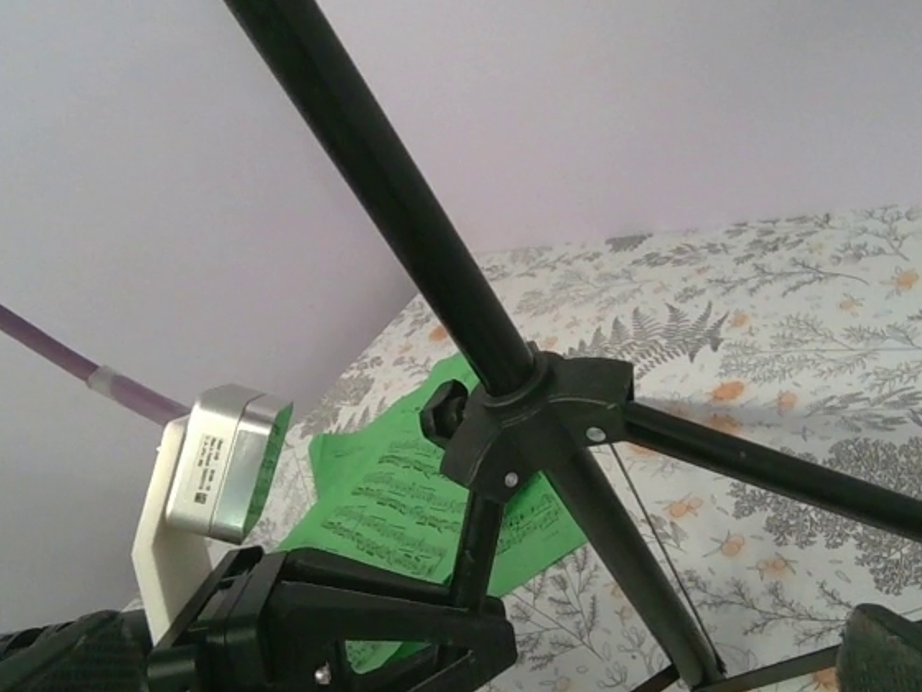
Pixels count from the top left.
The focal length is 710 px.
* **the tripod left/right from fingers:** 17 mm to the right
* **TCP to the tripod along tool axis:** 127 mm
